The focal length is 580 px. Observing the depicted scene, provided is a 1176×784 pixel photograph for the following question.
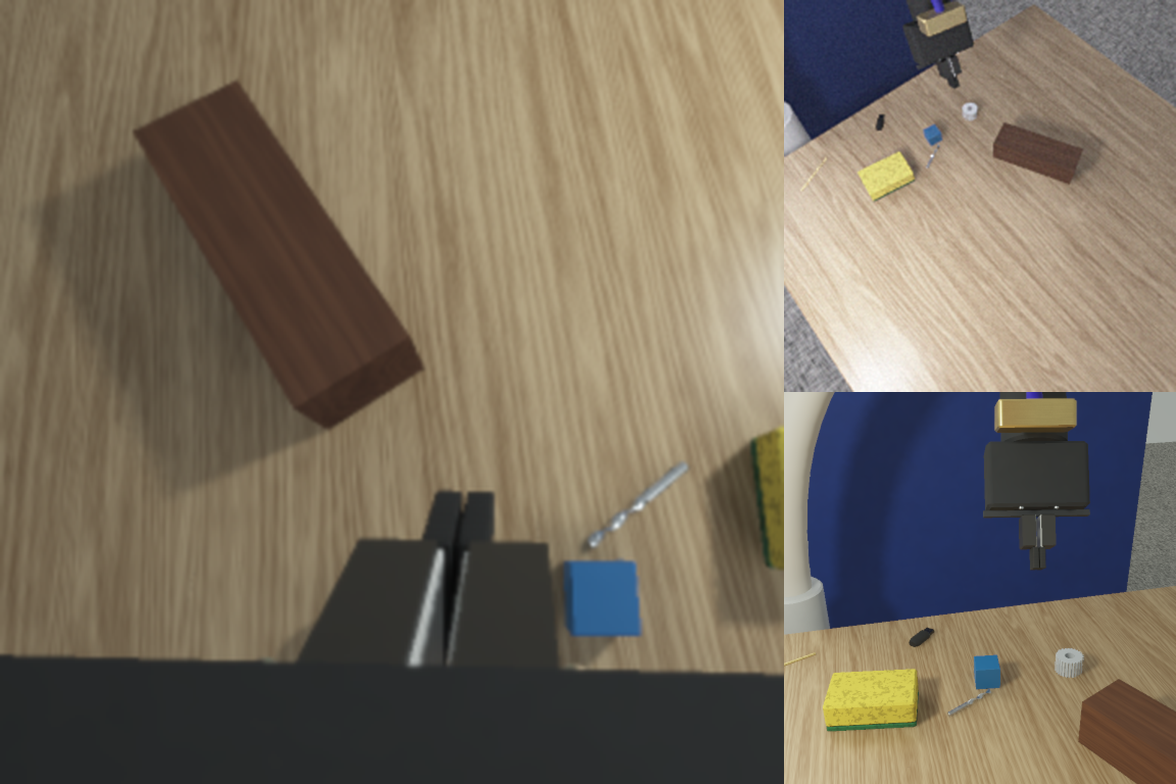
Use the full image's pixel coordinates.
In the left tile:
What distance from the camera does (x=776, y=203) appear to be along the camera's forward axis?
0.910 ft

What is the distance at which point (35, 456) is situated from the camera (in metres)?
0.322

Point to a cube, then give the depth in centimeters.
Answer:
(601, 599), 22.9 centimeters

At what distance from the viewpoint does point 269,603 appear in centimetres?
28.3

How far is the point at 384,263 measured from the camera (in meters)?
0.313

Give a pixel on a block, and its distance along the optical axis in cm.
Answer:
(278, 257), 26.8 cm

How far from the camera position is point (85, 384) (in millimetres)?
327

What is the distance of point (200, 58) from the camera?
36.9 cm

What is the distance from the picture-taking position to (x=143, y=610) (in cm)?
29.4

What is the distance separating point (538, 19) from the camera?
1.098 ft
